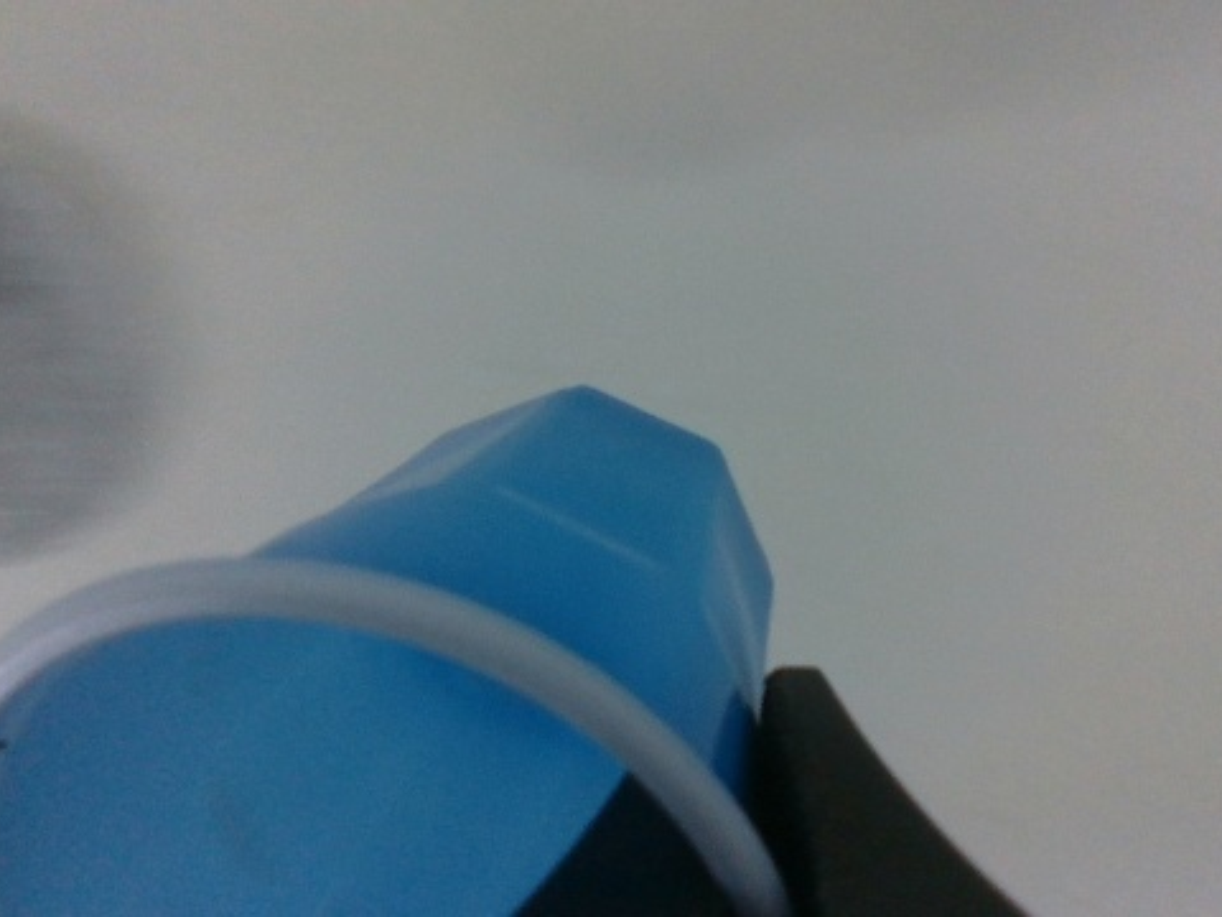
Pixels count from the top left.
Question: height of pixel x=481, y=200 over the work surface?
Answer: ~0 millimetres

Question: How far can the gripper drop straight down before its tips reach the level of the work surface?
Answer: ~124 millimetres

